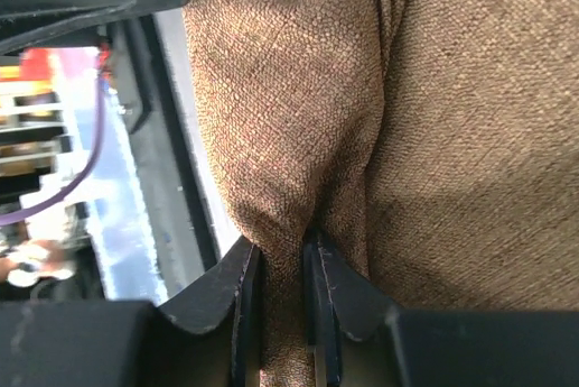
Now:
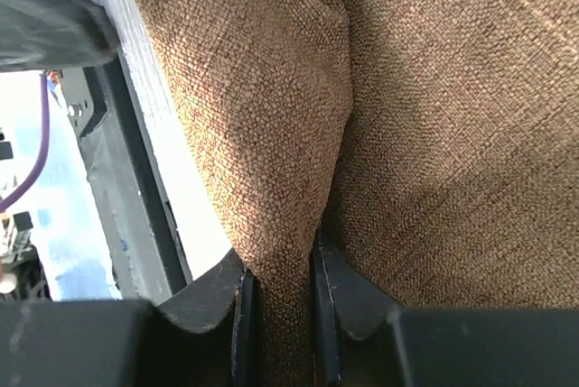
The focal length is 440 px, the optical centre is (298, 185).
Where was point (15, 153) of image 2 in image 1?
[74, 146]
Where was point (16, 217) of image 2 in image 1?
[77, 205]
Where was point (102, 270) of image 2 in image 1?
[147, 261]
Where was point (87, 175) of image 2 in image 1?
[136, 170]
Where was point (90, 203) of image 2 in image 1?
[138, 196]
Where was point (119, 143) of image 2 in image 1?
[163, 141]
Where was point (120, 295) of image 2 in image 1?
[163, 284]
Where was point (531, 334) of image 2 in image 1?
on the gripper
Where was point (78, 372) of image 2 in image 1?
on the gripper
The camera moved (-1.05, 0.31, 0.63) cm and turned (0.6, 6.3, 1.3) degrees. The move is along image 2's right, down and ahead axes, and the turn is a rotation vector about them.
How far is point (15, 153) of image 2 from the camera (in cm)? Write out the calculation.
In image 1: (74, 146)
Lens distortion: small
Without the rotation = (74, 146) rotated by (-0.6, -6.3, -1.3) degrees = (9, 154)
Shift in x = 9 - 15 = -6 px, too small to triangulate
Depth by eye ≈ 66.8 cm
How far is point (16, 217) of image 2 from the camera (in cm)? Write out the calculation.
In image 1: (77, 205)
Lens distortion: small
Without the rotation = (77, 205) rotated by (-0.6, -6.3, -1.3) degrees = (13, 217)
Shift in x = 13 - 16 = -3 px, too small to triangulate
Depth by eye ≈ 68.1 cm
